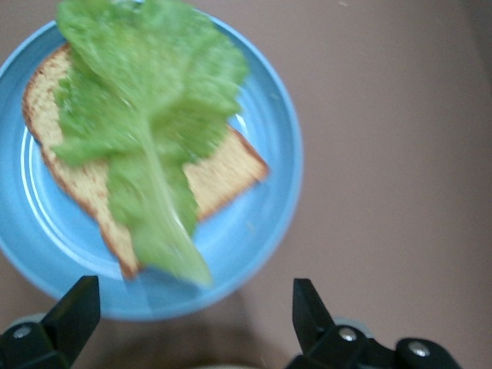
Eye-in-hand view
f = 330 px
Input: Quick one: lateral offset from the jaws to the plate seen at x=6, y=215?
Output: Something like 4.5 inches left.
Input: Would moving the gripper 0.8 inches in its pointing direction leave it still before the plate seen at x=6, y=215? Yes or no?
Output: Yes.
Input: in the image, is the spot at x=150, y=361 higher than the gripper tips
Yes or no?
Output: No.
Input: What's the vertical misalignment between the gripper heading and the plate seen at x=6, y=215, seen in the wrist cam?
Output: Just 1.1 inches up.
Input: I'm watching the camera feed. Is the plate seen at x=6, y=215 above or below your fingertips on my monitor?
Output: The plate seen at x=6, y=215 appears above the fingertips in the picture.
